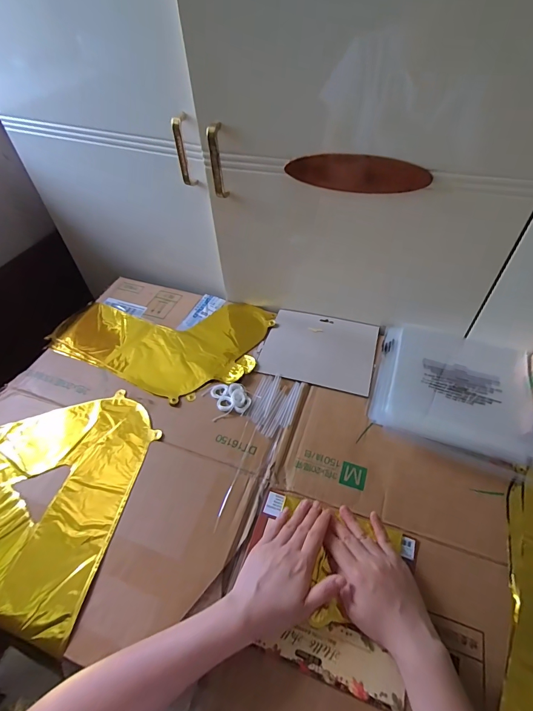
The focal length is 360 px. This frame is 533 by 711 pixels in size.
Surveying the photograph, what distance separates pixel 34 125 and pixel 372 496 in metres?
1.03

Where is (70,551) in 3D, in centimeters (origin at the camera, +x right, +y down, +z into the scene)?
(-24.5, 24.5, 45.3)

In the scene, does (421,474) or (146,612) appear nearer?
(146,612)

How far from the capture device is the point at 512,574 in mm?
421

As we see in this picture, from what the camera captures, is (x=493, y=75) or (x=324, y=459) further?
(x=493, y=75)

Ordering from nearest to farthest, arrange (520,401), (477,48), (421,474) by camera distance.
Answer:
(421,474), (520,401), (477,48)

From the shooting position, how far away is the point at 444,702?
33.0cm

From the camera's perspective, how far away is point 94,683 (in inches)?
13.00

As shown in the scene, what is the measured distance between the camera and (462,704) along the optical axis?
12.94 inches

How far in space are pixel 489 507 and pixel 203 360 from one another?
1.561ft

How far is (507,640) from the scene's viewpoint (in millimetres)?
384

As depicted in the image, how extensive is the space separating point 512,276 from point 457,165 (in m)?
0.55

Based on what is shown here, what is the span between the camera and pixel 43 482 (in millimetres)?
520

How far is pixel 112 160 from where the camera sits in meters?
1.00

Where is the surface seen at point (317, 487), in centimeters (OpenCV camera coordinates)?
(7.0, 18.0, 49.6)

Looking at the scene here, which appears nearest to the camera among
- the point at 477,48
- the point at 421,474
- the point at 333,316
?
the point at 421,474

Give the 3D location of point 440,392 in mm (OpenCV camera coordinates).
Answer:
(274, 58, 571)

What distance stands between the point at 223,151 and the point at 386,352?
1.359 ft

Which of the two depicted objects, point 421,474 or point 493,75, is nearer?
point 421,474

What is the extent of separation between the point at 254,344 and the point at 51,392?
0.36 m

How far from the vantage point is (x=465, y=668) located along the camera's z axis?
0.38 meters

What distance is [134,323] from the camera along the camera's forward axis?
717 millimetres

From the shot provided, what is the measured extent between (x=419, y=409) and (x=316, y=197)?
15.40 inches
